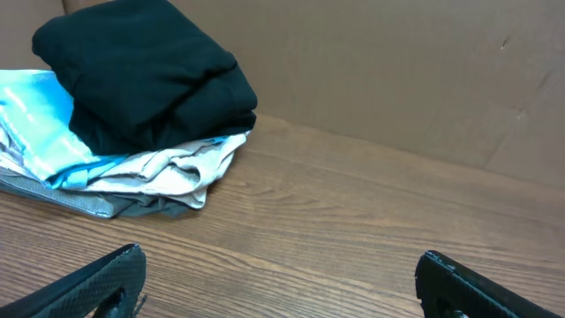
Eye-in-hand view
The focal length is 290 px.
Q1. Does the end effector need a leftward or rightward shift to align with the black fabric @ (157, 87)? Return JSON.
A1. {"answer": "left"}

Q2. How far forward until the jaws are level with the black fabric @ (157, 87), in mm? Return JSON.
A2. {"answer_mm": 226}

